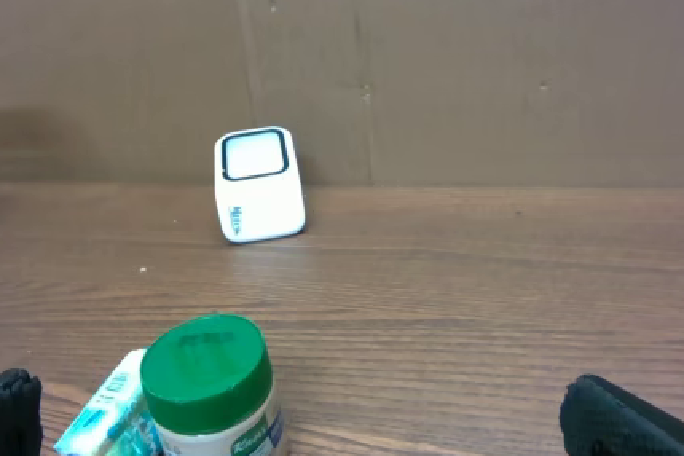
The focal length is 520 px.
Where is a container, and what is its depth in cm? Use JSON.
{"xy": [206, 365], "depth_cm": 26.0}
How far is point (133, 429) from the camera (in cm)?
28.9
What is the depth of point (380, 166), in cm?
64.3
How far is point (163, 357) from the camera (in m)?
0.27
